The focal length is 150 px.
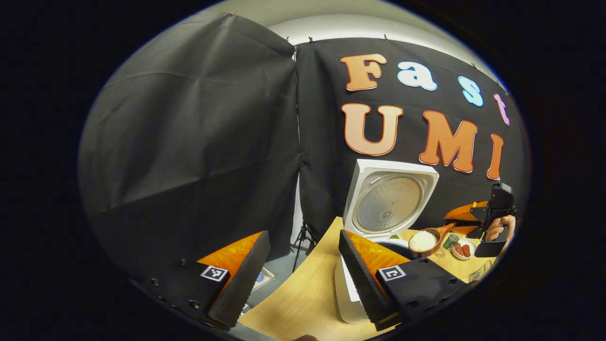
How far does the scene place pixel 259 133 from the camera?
0.652 meters

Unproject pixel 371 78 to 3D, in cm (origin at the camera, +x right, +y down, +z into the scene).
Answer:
(38.9, -60.1, 63.2)

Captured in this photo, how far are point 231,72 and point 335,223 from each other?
96.3cm

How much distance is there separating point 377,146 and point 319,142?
1.175ft

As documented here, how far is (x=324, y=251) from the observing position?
51.8cm

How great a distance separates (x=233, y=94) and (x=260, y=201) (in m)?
0.577

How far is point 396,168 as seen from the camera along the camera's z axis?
269mm

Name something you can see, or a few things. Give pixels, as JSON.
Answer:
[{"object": "wooden spoon", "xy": [425, 239]}, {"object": "white rice cooker", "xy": [350, 288]}, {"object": "wooden table", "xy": [303, 298]}]

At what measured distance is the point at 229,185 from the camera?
0.548 metres

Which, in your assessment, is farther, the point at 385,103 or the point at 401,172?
the point at 385,103

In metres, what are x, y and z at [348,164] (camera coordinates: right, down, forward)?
(0.267, -0.054, 0.854)

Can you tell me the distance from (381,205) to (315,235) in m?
0.966

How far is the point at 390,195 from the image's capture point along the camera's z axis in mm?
312

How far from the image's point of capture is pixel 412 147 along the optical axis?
0.606 meters

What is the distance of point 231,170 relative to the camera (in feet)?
1.794

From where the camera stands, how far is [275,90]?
691 mm

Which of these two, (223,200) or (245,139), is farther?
(245,139)

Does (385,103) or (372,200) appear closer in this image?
(372,200)
